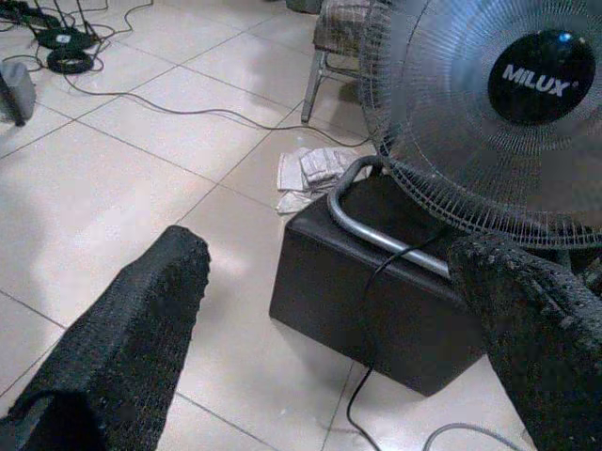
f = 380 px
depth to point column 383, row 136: 22in
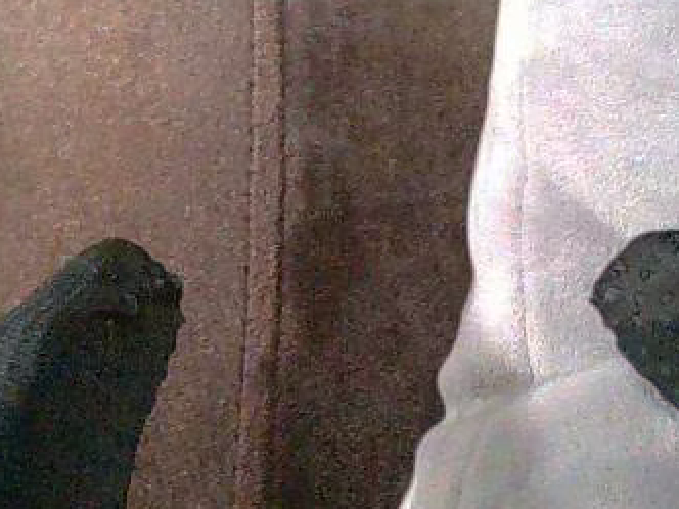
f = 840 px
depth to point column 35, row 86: 8in
